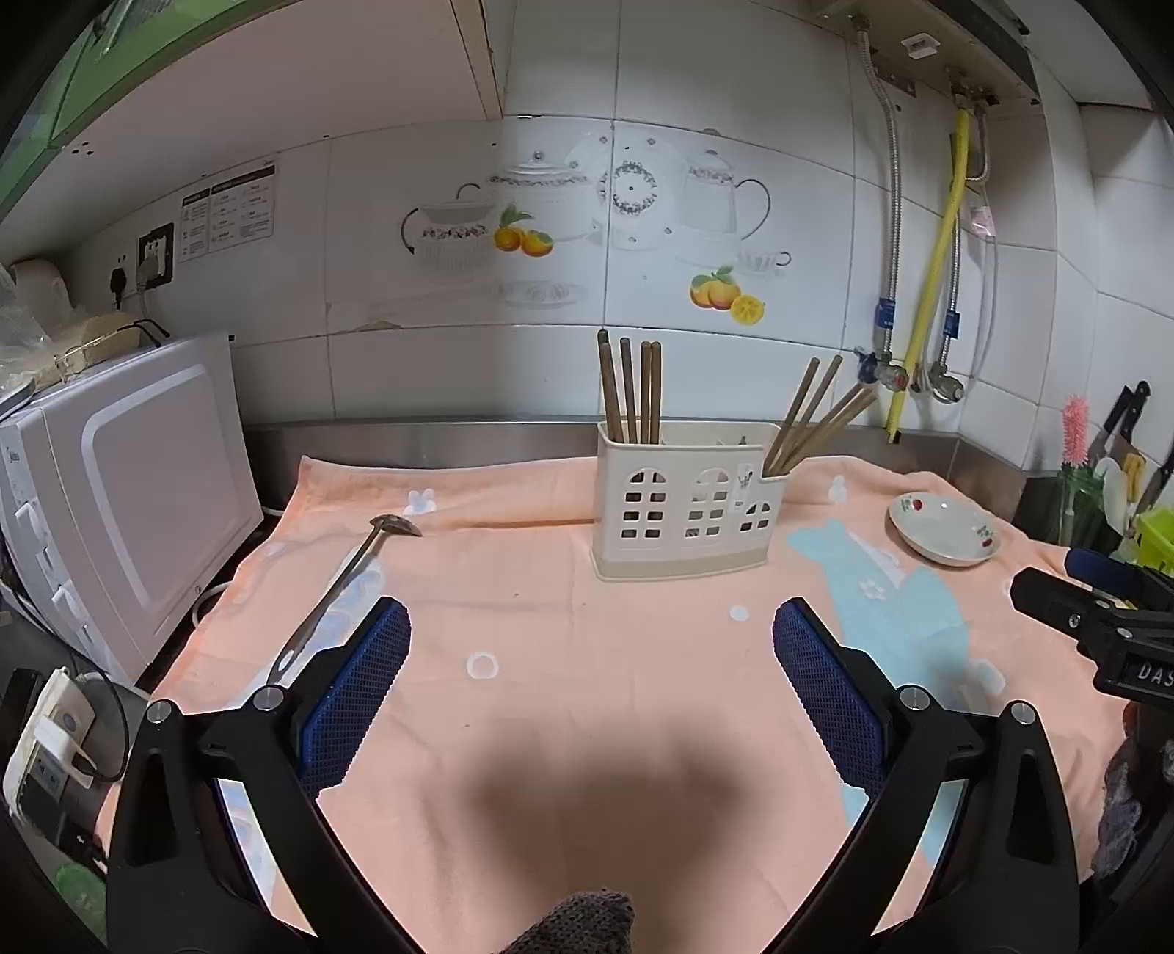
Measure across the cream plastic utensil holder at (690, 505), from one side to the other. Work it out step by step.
Actual size ≈ 15.4 cm
Opposite edges: (688, 576), (690, 422)
Size in pixels = √((690 − 688)² + (576 − 422)²) = 154 px
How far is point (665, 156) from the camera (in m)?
0.413
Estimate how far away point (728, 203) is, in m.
0.443
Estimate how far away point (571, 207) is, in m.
0.431
